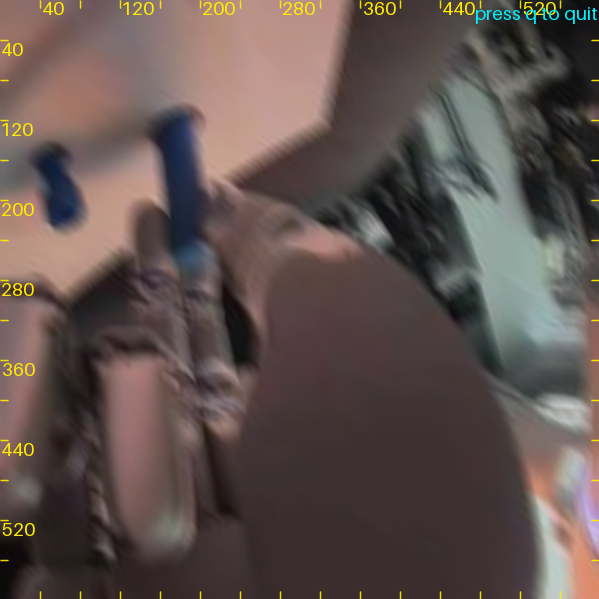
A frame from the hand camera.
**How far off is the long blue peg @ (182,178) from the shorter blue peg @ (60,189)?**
They're about 4.4 cm apart.

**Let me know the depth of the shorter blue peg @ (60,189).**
Its depth is about 8.0 cm.

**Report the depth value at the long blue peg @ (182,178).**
11.1 cm, roughly.

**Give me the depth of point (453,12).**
About 14.8 cm from the camera.

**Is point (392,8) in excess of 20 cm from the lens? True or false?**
False

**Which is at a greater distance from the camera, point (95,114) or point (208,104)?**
I'd go with point (208,104).

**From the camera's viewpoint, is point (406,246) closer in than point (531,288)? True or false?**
True

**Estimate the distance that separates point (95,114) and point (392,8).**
Looks like 13.2 cm.

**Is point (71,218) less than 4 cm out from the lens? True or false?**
False

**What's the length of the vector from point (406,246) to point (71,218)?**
About 60.2 cm.

